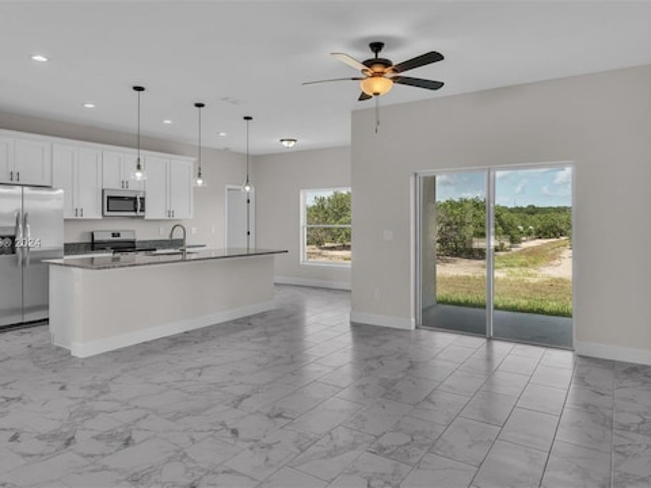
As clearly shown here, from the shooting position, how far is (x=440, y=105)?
17.8 ft

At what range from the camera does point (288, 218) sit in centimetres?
953

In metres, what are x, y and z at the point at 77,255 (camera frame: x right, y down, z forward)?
(-3.53, 0.16, 6.54)

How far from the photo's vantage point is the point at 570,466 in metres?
2.55

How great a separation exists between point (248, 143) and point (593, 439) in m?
6.78

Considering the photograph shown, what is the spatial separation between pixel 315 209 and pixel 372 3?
250 inches

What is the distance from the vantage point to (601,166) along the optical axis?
15.1 ft

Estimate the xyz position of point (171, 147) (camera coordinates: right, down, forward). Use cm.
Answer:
(-269, -169, 807)

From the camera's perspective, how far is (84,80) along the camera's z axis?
181 inches

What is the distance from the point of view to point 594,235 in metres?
4.65

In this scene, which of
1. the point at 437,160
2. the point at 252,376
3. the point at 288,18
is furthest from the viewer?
the point at 437,160

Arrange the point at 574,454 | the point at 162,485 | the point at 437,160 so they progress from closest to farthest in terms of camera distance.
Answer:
the point at 162,485 → the point at 574,454 → the point at 437,160

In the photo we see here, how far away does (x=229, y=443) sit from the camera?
2697 mm

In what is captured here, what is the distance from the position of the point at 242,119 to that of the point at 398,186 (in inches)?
92.4

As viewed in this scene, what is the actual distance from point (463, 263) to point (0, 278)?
534 centimetres

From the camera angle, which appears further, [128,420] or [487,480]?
[128,420]

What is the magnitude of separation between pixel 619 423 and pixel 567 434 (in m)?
0.44

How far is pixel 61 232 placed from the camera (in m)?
5.83

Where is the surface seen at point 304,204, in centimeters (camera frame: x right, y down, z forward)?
(-43, -80, 944)

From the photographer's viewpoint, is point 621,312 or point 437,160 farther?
point 437,160

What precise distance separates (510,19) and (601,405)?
2.79 m

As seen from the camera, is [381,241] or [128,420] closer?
[128,420]

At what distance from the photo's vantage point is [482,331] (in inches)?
212
